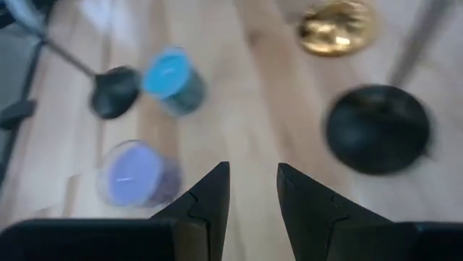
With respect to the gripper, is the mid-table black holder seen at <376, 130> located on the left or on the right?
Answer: Right
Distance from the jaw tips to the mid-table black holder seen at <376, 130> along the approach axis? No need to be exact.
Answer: 5 centimetres
